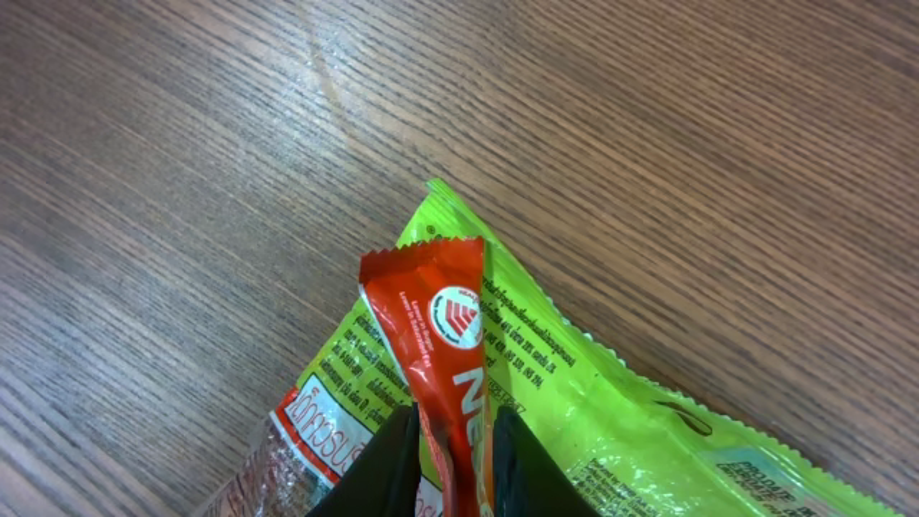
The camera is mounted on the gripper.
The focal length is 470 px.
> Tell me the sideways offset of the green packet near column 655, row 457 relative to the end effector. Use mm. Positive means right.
50
